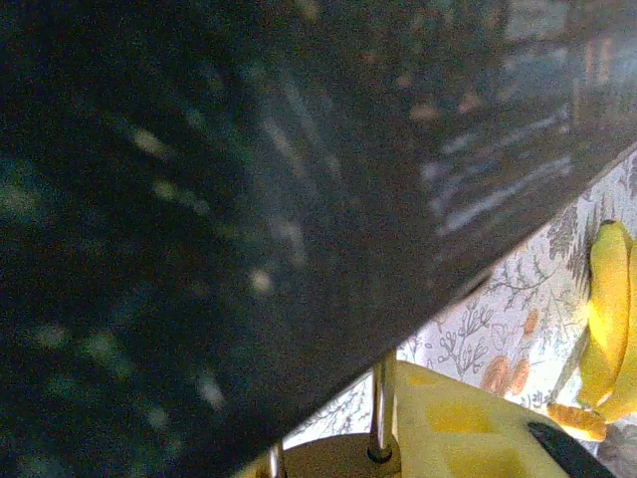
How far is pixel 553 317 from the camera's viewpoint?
297 mm

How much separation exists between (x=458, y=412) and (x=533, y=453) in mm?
17

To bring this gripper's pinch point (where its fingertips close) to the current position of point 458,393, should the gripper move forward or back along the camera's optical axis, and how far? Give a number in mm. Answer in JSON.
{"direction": "back", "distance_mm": 21}

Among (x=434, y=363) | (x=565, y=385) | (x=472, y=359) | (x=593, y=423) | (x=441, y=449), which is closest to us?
(x=441, y=449)

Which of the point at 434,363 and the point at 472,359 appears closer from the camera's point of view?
the point at 434,363

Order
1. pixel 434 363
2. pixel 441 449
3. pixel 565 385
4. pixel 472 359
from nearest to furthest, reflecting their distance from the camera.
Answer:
1. pixel 441 449
2. pixel 434 363
3. pixel 472 359
4. pixel 565 385

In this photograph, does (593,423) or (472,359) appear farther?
(593,423)

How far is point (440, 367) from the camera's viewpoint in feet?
0.645

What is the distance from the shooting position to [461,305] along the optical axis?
201 mm

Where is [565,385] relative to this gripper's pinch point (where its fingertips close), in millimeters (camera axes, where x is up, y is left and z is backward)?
(-97, -217, -251)

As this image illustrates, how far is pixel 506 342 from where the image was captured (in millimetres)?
245

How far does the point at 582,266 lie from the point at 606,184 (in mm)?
77

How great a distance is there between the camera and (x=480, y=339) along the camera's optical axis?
220 millimetres

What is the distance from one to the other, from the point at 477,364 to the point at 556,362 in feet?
0.475

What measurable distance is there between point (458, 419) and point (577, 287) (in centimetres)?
31.6

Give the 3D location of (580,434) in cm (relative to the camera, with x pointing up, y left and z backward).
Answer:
(-14.8, -19.7, -29.2)

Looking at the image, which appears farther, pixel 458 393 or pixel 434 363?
pixel 434 363

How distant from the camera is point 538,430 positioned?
2.39 inches

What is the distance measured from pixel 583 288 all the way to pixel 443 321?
22.2 cm

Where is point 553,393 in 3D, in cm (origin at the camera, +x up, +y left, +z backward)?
(-13.0, -19.6, -32.5)

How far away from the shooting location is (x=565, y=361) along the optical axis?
1.097 ft

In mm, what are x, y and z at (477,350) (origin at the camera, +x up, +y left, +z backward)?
(-63, -89, -221)

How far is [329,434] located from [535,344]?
20.0 cm

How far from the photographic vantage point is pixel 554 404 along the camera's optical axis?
0.321 metres

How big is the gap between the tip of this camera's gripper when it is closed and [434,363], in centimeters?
11.6

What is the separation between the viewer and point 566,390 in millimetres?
348
